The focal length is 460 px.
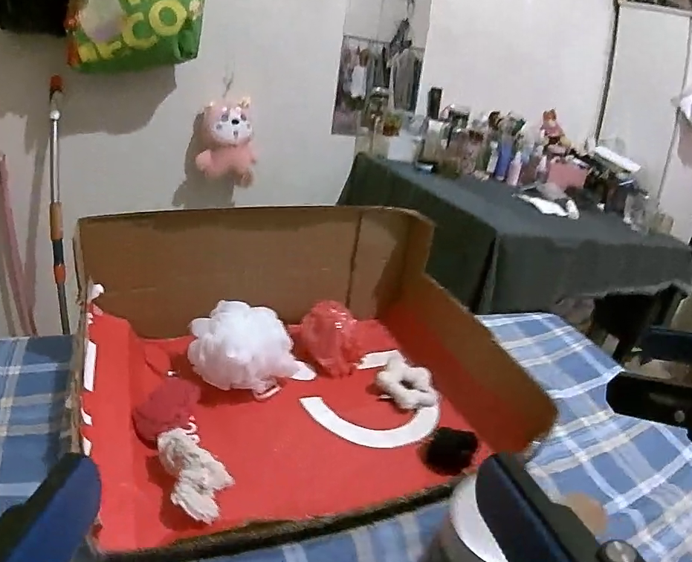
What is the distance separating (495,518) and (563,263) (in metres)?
1.067

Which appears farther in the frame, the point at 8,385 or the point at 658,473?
the point at 658,473

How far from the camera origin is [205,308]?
1.475ft

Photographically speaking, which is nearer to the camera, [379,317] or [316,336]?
[316,336]

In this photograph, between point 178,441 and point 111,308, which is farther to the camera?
point 111,308

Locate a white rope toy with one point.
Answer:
(193, 470)

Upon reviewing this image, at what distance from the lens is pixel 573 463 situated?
37.7cm

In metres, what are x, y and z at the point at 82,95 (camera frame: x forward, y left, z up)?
(1.015, 0.691, 0.527)

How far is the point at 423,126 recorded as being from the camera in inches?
55.00

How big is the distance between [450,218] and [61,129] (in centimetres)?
104.7

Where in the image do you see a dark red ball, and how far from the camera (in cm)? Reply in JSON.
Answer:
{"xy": [161, 410], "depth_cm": 31.5}

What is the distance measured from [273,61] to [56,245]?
31.06 inches

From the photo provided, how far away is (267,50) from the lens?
3.877ft

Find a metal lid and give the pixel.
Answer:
[472, 525]

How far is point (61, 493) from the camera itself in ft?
0.242

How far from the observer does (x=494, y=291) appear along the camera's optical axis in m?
0.956

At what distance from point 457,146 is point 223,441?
1177 mm

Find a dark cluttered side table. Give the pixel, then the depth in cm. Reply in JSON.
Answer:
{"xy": [509, 227], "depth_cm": 96.3}

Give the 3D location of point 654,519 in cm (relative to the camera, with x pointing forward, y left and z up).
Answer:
(31.1, -29.9, -20.7)

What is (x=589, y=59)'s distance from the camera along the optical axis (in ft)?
5.423

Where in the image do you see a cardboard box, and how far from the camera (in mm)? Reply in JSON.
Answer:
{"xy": [152, 262], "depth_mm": 402}

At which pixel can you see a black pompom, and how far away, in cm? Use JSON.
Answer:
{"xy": [450, 450], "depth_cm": 34.1}

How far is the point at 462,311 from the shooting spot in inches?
17.57
